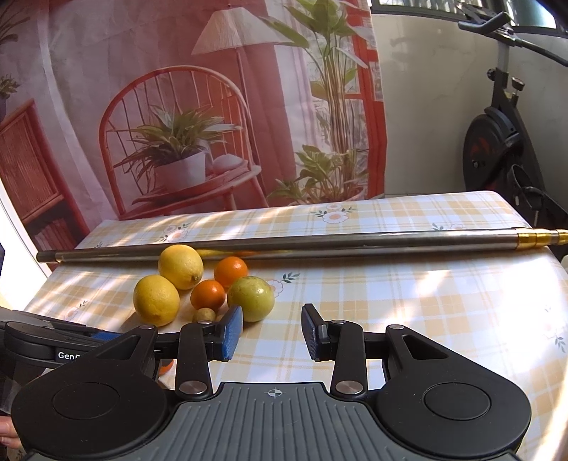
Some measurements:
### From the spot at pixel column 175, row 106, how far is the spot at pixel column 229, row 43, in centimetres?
22.1 cm

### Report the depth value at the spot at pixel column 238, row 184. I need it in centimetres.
75.2 cm

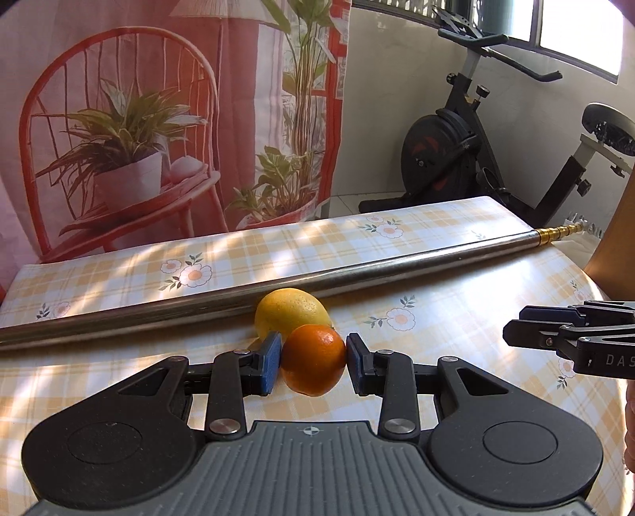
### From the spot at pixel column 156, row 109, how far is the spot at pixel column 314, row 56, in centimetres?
48.1 cm

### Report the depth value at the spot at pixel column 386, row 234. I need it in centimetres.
41.2 cm

